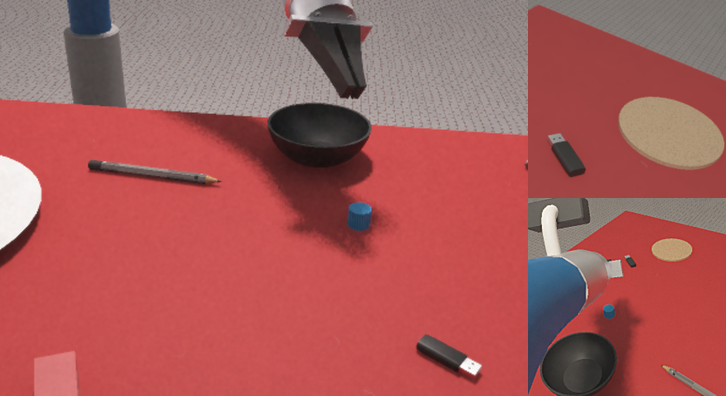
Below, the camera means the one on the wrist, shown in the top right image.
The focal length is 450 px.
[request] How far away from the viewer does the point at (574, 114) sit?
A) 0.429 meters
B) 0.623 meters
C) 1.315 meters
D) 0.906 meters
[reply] A)
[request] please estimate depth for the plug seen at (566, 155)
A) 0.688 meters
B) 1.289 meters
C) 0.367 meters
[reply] C)
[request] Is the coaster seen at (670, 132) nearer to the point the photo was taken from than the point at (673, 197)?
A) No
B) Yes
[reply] A)
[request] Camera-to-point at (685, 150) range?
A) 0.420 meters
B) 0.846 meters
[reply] A)
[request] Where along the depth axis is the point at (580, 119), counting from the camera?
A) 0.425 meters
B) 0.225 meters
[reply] A)
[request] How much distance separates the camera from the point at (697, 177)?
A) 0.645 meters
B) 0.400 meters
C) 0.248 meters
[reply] B)
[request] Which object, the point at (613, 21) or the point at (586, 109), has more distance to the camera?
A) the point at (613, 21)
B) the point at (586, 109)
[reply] A)
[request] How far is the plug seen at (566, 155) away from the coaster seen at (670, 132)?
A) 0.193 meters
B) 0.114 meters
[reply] B)
